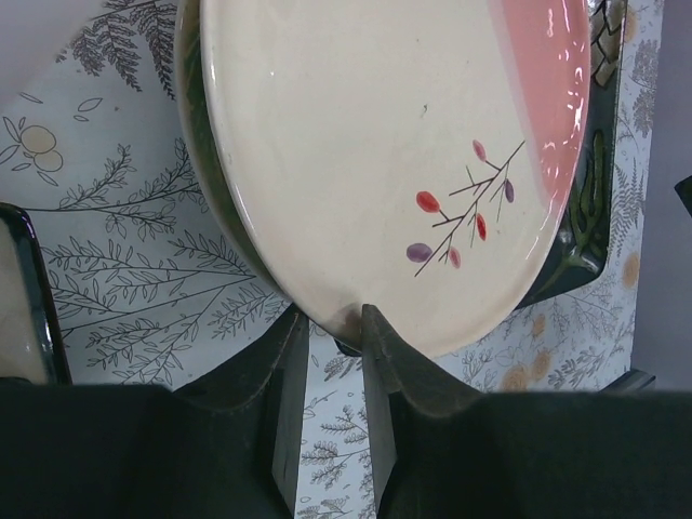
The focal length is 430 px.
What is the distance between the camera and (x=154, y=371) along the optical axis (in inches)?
7.18

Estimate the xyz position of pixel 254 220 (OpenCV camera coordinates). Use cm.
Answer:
(-2.2, -1.1, 11.2)

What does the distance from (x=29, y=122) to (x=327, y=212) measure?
4.30 inches

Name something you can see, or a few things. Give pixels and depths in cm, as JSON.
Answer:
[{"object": "round pink plate", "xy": [378, 141], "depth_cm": 14.6}]

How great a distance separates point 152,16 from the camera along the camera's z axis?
162 millimetres

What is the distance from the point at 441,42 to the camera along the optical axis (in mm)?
159

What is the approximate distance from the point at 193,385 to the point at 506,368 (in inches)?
12.31

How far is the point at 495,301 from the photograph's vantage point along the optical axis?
19.6cm

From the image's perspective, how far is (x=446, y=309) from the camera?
0.176 m

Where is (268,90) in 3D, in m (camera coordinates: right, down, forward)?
(-0.019, -0.048, 0.116)

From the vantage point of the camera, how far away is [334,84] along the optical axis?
0.132 metres

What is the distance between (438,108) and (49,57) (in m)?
0.141

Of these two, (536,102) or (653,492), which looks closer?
(653,492)

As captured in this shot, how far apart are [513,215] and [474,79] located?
0.065m

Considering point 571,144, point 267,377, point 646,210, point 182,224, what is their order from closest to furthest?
1. point 267,377
2. point 182,224
3. point 571,144
4. point 646,210

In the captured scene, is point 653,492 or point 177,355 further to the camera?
point 177,355

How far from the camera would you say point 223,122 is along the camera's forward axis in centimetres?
10.0

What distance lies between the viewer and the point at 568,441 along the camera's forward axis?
3.1 centimetres
